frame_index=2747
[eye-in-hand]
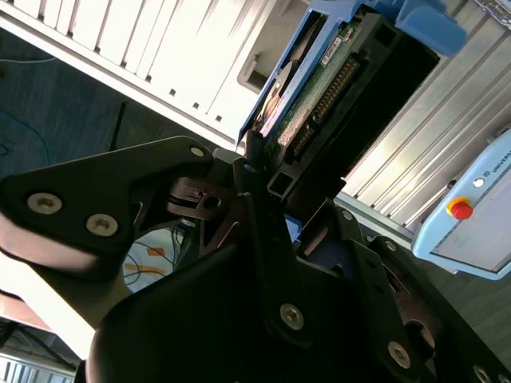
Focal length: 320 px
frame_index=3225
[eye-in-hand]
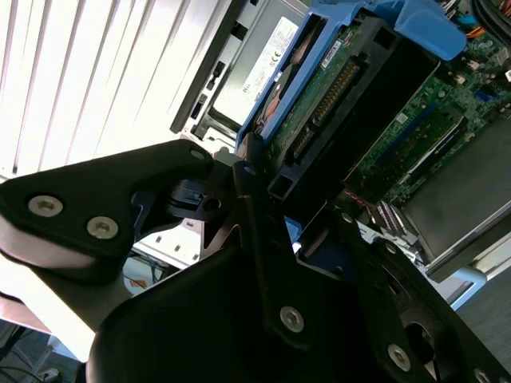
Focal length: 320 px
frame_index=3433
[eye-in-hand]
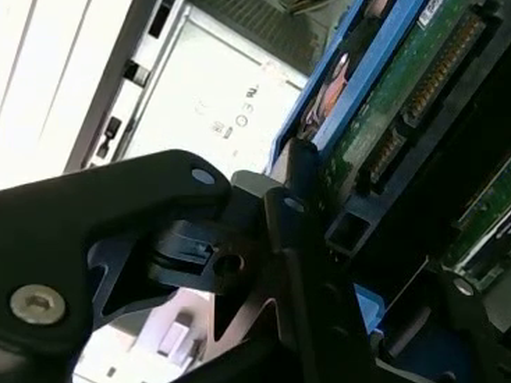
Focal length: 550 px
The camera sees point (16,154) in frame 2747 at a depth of 148.4 centimetres.
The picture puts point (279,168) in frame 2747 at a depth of 12.2 centimetres.
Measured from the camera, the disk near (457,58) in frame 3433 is 11.0 centimetres away.
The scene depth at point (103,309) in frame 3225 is 6.6 centimetres.
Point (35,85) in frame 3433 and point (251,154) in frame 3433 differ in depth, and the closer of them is point (251,154) in frame 3433.
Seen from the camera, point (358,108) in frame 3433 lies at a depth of 14.5 centimetres.
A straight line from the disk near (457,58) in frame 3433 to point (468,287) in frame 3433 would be 5.1 centimetres long.
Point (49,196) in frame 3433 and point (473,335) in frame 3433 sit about 8.0 centimetres from each other.
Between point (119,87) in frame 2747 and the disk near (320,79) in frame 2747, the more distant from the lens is point (119,87) in frame 2747.
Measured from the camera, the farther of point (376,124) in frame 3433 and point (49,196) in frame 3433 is point (376,124) in frame 3433.
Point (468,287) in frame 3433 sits 12.2 centimetres from the camera.
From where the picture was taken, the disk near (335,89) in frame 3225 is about 11.1 centimetres away.
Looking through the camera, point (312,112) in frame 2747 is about 11.4 centimetres away.
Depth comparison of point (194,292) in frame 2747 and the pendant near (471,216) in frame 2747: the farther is the pendant near (471,216) in frame 2747.
